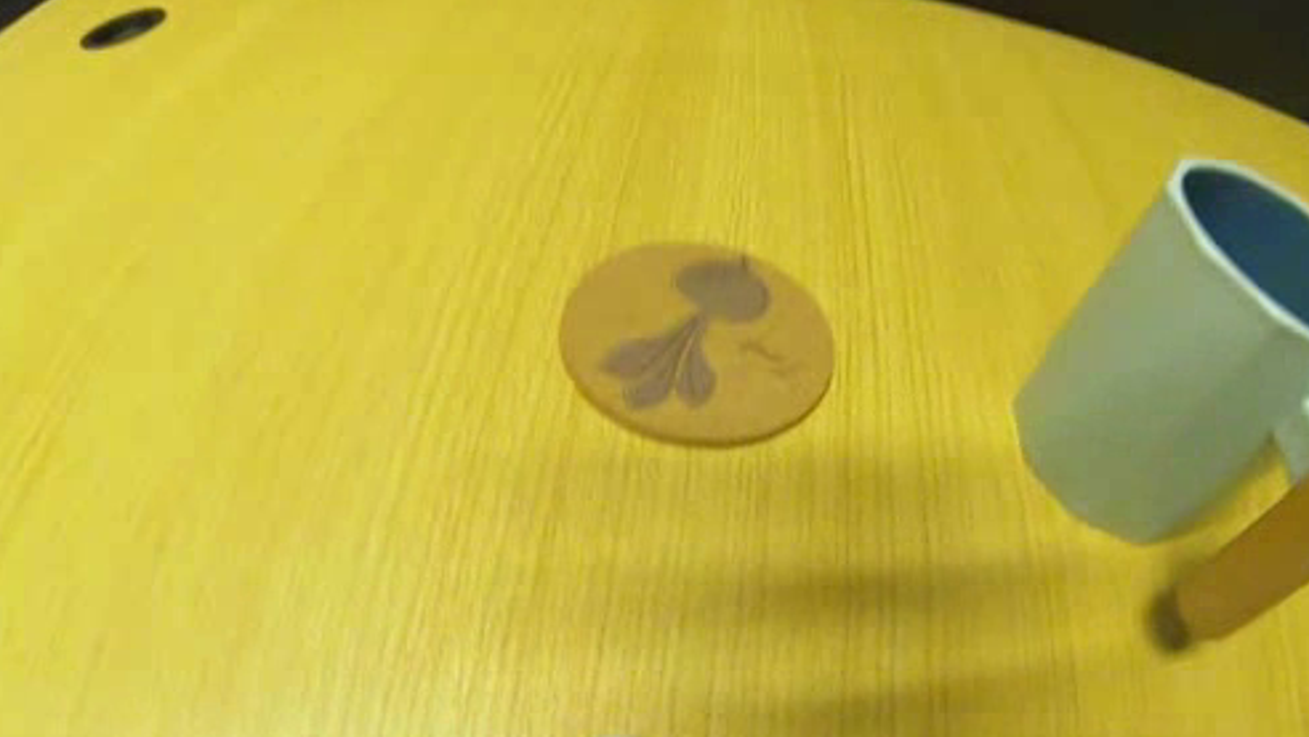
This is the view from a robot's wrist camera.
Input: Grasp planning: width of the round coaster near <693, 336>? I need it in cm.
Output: 8.9 centimeters.
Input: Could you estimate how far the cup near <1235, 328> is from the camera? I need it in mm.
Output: 158 millimeters.
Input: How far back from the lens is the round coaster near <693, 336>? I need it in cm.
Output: 26.8 centimeters.
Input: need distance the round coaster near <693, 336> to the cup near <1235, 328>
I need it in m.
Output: 0.163 meters.
